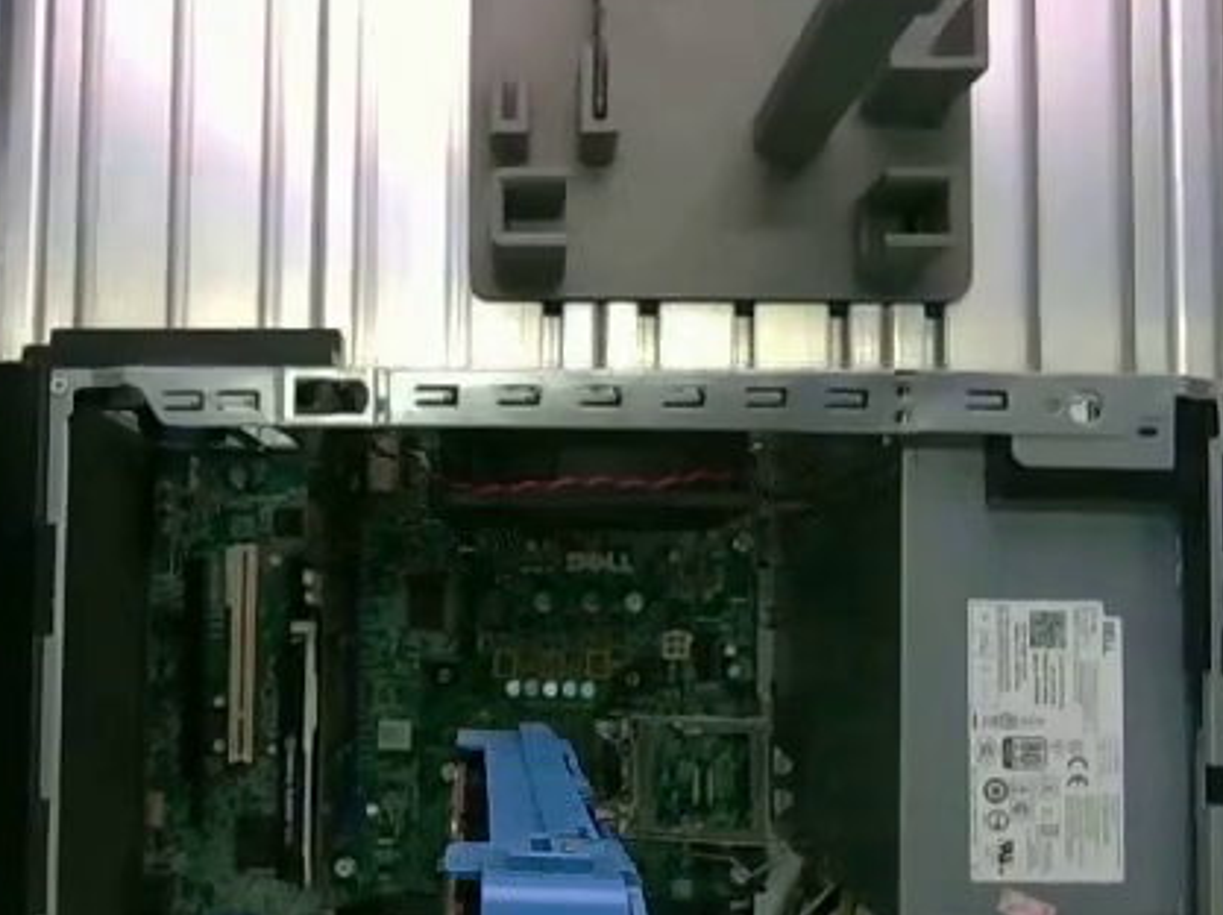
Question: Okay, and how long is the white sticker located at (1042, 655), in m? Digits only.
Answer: 0.077

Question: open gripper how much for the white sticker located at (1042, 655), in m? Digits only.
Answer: 0.041

